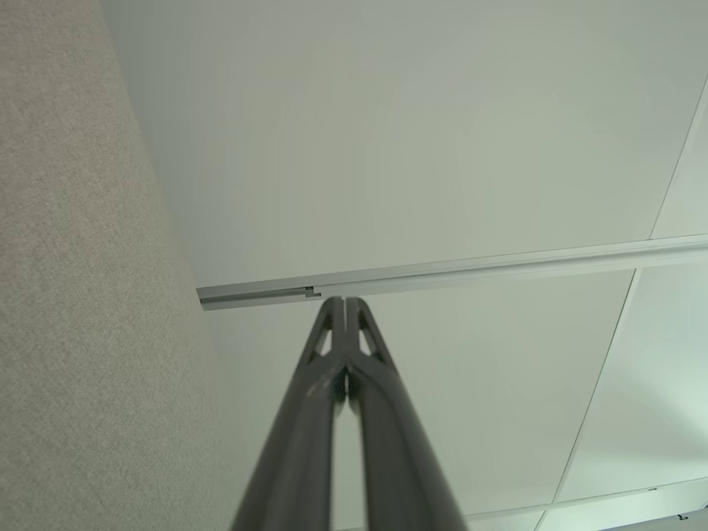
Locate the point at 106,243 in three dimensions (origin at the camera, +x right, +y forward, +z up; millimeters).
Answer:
(-179, 258, 16)

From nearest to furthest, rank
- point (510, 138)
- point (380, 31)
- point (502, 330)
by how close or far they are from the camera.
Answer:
1. point (380, 31)
2. point (510, 138)
3. point (502, 330)

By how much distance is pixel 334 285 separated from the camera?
79.0cm

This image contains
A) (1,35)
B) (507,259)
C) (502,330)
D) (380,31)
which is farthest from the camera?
(502,330)

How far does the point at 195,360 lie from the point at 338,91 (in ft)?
1.531

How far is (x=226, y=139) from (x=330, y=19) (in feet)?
0.816

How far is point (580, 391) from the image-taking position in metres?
1.053

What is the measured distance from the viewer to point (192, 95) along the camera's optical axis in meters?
0.579

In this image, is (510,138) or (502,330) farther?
(502,330)

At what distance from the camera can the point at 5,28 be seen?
19.0cm

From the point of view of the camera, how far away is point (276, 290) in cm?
78.6

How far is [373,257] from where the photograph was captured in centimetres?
76.8

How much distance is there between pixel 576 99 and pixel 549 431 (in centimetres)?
95.9

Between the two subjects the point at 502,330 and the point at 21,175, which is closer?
the point at 21,175

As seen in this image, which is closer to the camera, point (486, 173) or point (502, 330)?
point (486, 173)

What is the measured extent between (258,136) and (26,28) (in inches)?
16.63

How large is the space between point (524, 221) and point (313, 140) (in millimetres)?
462

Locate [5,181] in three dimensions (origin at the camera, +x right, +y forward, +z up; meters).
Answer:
(-0.178, 0.178, 0.043)

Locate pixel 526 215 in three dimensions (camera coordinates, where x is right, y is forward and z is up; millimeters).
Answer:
(357, 752, 103)

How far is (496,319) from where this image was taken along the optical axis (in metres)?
0.920

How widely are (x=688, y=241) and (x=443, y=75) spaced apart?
72.2 cm

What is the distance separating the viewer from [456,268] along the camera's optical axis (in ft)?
2.640

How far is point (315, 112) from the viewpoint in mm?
613
